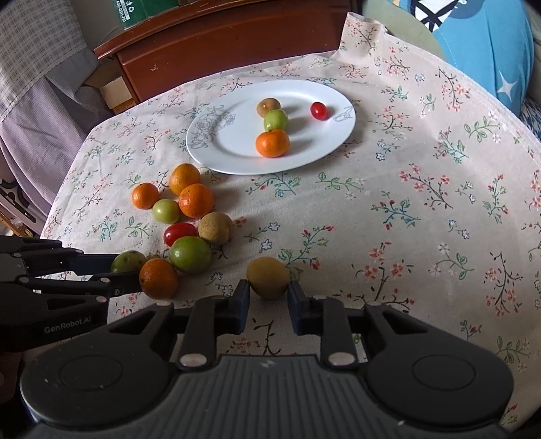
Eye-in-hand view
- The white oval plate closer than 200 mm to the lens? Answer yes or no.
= no
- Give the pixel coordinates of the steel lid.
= not visible
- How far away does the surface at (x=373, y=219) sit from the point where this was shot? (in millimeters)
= 194
